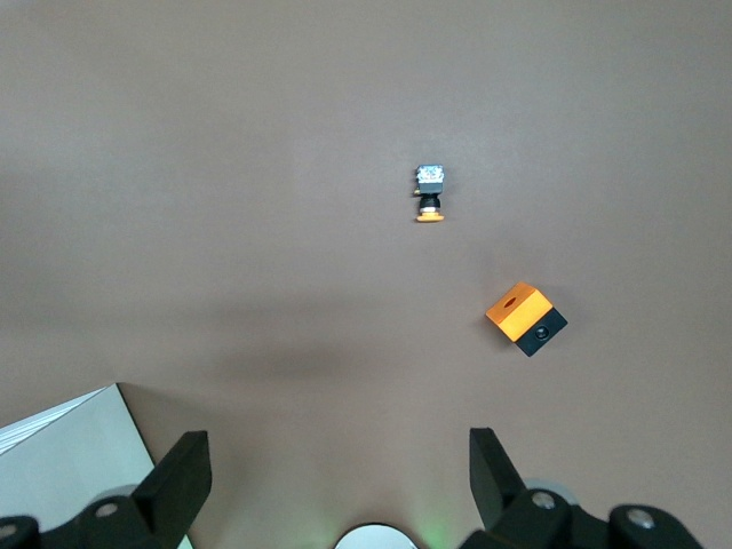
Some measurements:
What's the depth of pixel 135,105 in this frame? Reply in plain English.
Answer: Roughly 638 mm from the viewpoint.
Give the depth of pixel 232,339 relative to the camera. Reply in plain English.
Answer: It's about 682 mm away.
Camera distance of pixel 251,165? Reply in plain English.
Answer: Close to 647 mm.
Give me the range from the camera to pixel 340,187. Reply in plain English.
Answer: 649 mm from the camera.
